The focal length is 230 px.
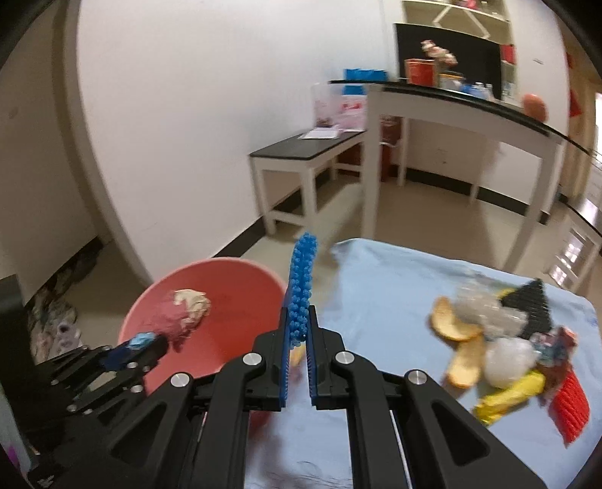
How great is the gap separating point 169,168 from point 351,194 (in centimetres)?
121.9

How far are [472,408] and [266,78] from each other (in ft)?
4.304

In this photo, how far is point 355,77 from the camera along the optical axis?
1.398 m

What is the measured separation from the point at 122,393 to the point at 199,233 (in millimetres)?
871

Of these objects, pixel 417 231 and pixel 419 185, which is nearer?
pixel 417 231

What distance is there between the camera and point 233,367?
69mm

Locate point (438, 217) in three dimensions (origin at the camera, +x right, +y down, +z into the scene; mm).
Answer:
(883, -184, 1314)

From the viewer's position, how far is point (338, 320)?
0.837 feet

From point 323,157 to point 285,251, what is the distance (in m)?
0.480

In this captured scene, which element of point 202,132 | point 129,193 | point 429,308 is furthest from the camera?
point 202,132

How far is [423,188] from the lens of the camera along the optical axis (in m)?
1.619

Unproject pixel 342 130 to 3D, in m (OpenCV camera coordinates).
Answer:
(0.258, -0.716, 1.335)

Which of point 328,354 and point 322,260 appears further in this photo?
point 322,260

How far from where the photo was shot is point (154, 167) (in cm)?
63.5

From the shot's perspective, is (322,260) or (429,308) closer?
(429,308)

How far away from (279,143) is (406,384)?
1.252 metres

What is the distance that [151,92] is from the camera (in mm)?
517

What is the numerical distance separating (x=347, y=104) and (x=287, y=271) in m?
1.328

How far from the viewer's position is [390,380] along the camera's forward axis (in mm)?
67

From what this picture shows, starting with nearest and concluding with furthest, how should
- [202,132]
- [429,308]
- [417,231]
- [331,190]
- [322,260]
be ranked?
[429,308]
[202,132]
[322,260]
[417,231]
[331,190]

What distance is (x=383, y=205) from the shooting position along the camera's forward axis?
1.460m

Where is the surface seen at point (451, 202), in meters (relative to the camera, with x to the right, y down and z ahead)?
(1.110, -0.323, 1.449)

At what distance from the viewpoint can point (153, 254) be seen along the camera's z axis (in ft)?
2.359
